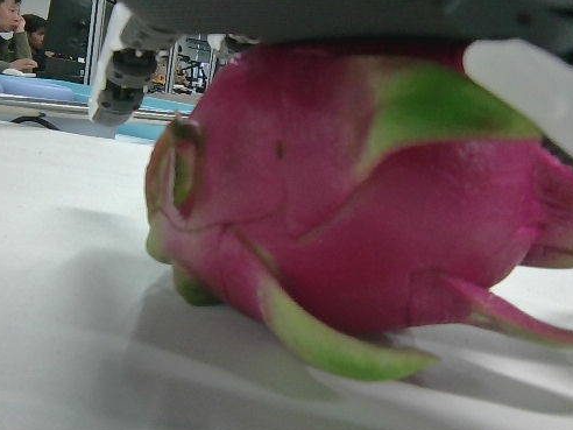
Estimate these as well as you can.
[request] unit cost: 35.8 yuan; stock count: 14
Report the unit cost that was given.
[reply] The unit cost given is 35.8 yuan.
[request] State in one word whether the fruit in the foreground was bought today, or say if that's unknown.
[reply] Unknown
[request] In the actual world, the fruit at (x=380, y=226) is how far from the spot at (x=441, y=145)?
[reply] Approximately 24 millimetres.
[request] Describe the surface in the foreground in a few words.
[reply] A plain white tabletop or cloth
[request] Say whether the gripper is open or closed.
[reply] The gripper looks open, with its fingers spread around the fruit.
